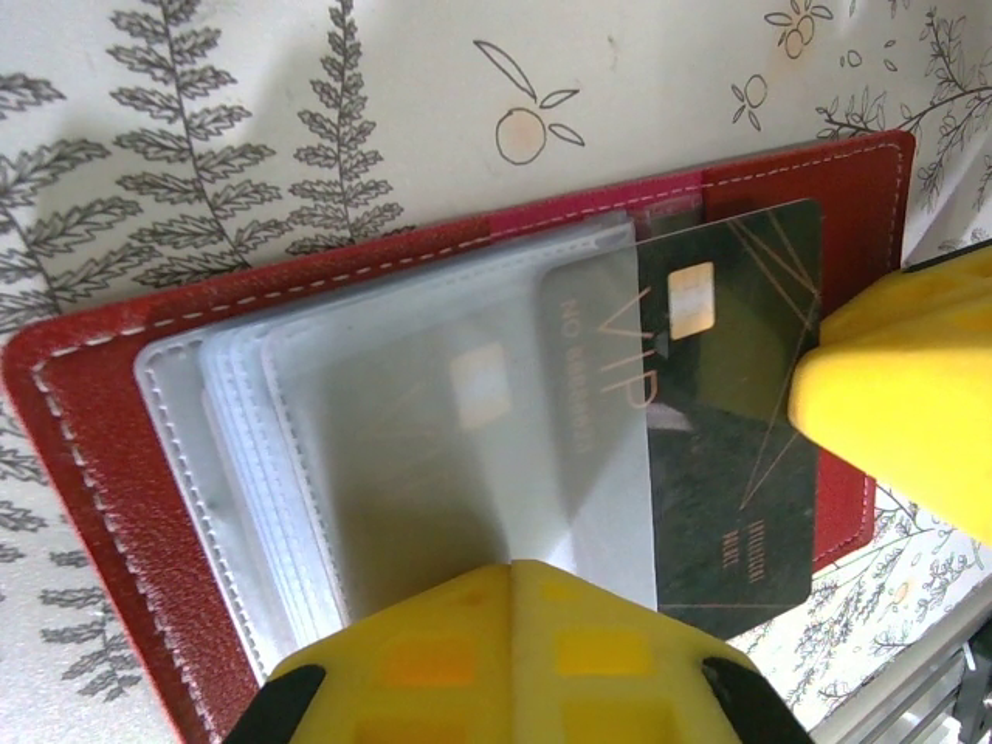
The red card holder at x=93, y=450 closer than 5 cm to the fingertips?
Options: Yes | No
No
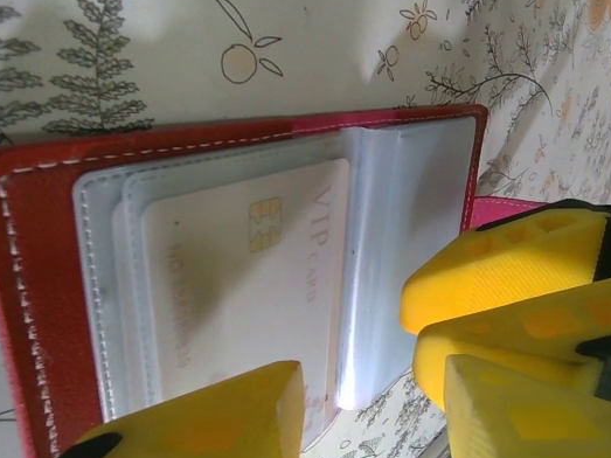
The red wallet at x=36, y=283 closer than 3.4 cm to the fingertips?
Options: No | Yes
No
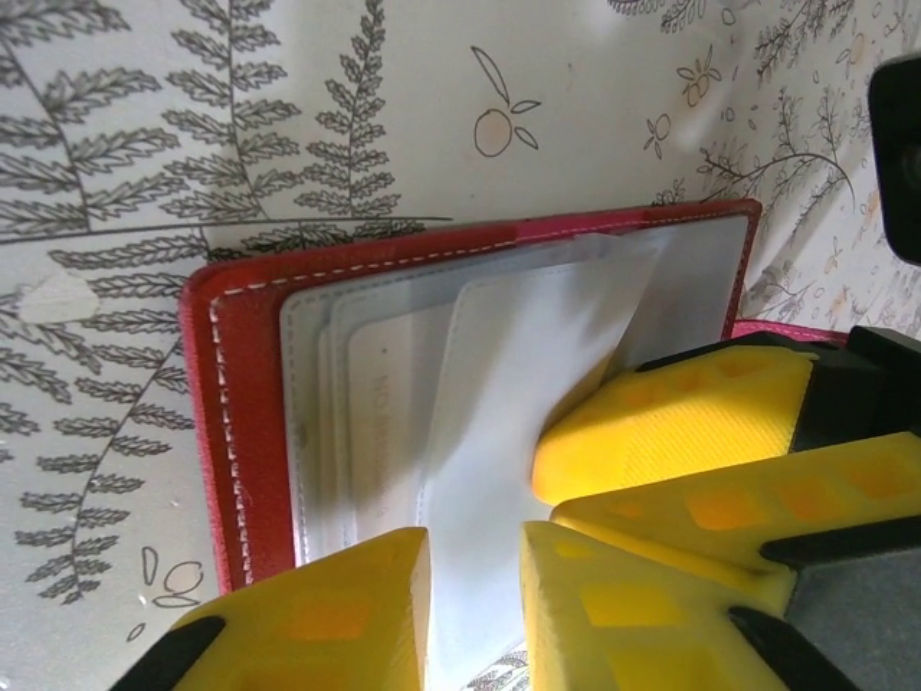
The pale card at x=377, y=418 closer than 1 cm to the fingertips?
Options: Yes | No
No
